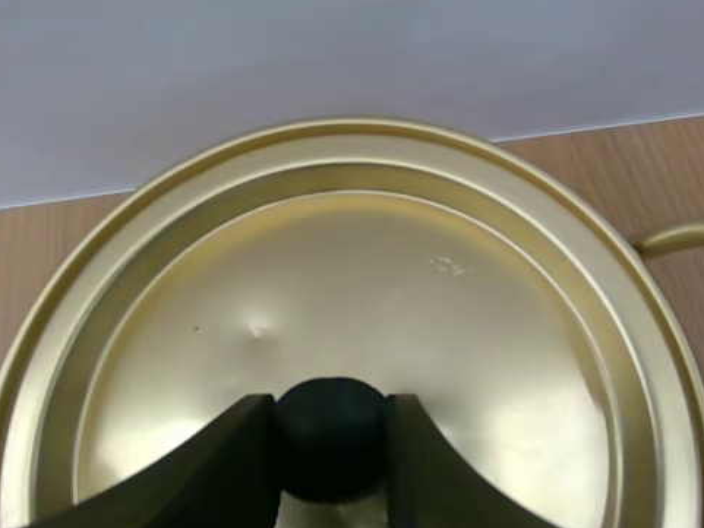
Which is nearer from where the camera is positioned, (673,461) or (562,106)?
(673,461)

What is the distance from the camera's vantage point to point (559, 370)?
133 mm

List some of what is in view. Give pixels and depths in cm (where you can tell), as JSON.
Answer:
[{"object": "pot", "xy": [694, 436], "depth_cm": 12.1}, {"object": "round black knob", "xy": [330, 439], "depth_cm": 11.5}, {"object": "lid", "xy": [356, 291]}]

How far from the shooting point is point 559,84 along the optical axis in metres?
0.203

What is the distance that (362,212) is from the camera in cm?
14.8

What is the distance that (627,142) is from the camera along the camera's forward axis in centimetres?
22.1

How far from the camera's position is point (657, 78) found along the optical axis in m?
0.205

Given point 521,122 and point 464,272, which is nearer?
point 464,272

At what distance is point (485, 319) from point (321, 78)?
10.2 cm

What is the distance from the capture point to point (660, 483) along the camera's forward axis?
11.9cm

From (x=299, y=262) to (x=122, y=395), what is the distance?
55mm

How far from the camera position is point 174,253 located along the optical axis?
0.490ft

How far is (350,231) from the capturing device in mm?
148

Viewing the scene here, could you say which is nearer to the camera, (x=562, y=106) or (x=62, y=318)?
(x=62, y=318)

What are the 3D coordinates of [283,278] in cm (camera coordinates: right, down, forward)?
(-1.7, 0.4, 14.7)

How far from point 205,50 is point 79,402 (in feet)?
0.349

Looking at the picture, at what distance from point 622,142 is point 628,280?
11.3 centimetres

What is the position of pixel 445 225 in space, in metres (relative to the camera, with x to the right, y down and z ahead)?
(0.024, -0.010, 0.145)
